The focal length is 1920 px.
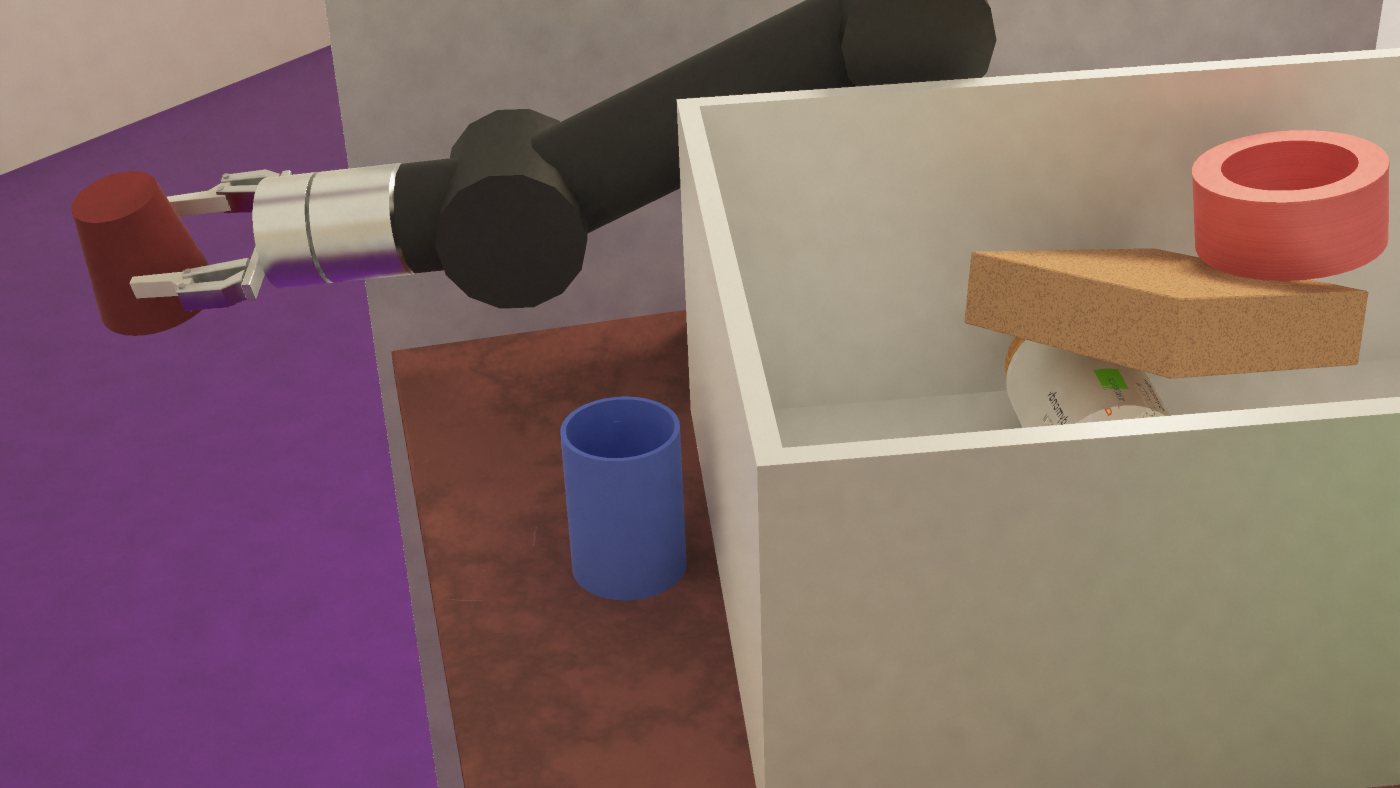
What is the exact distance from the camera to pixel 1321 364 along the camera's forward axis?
1.06 meters

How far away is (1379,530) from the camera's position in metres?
0.86

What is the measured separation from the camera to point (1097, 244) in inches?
47.88

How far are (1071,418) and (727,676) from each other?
25.2 cm

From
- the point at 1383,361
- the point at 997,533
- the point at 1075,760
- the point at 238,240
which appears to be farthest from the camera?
the point at 238,240

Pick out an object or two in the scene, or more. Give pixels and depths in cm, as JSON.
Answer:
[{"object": "box", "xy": [1164, 311], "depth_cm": 99.9}]

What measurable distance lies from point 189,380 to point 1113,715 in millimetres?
2457

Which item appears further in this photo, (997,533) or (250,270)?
(250,270)

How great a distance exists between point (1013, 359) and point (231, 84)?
10.911 ft

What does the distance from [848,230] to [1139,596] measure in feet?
1.29

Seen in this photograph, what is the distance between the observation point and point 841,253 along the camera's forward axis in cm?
120.2

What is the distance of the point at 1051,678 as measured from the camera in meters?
0.89

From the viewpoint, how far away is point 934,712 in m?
0.89

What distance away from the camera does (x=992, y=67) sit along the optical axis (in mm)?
1505

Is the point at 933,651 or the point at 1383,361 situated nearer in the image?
the point at 933,651

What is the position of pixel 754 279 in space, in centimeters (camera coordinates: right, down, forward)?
(3.4, -7.2, 120.6)

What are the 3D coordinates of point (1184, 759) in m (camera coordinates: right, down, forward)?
(0.233, 0.176, 0.923)

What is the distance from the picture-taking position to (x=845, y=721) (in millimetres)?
890
